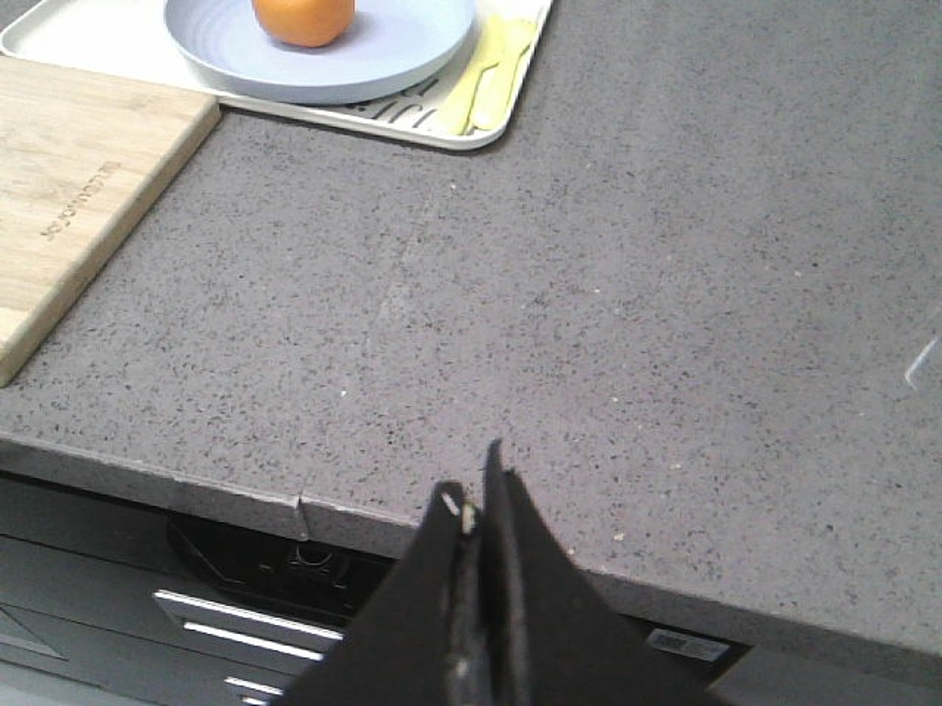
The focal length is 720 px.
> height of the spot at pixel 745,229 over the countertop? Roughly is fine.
It's 0 cm up.
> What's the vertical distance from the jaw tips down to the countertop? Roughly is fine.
The tips are 19 cm up.
